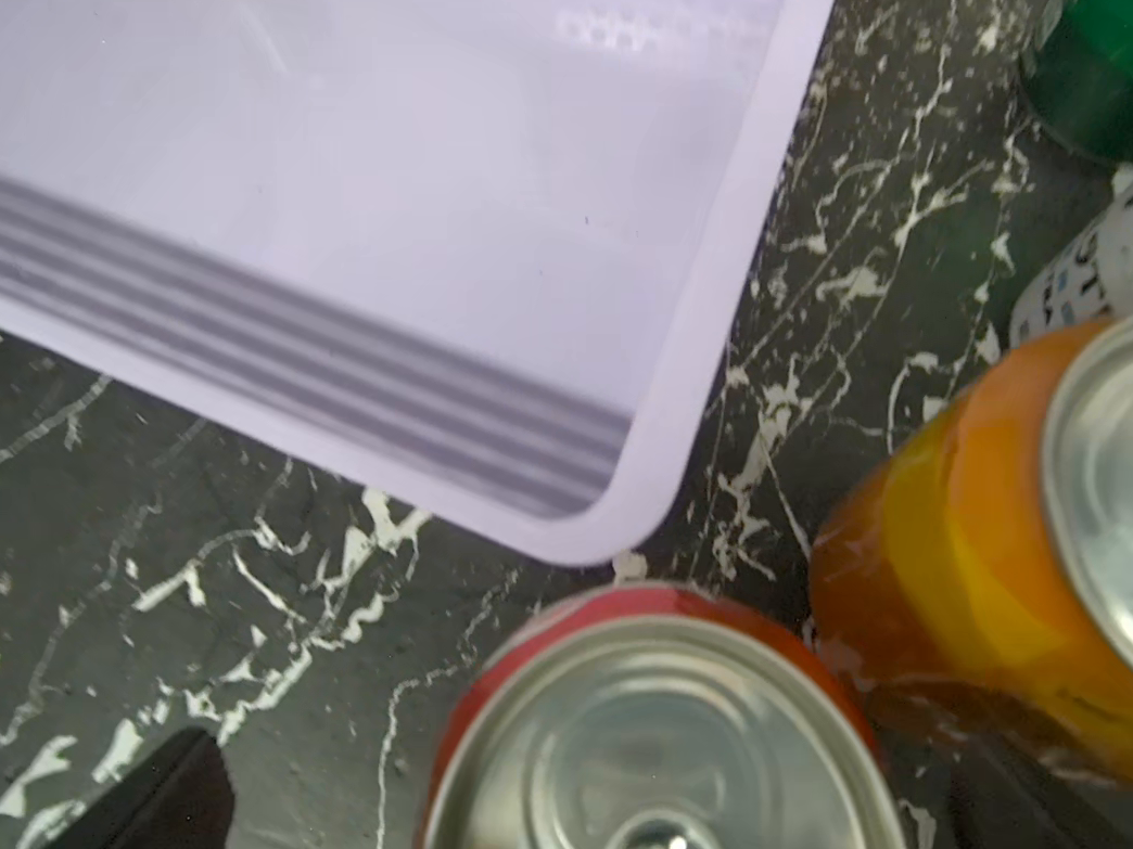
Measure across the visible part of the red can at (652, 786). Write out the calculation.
Physical span ≈ 5.4 cm
Edge pixels: (428, 786), (886, 786)
Apparent span = 886 − 428 = 458 px
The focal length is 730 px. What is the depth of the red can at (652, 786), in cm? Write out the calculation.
Depth = focal length × physical span ÷ apparent span = 730 × 5.4 ÷ 458 = 8.6 cm
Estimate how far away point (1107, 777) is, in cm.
10.4
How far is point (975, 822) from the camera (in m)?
0.09
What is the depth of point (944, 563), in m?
0.11
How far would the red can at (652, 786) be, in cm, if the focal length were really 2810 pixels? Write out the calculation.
Depth = focal length × physical span ÷ apparent span = 2810 × 5.4 ÷ 458 = 33.1 cm
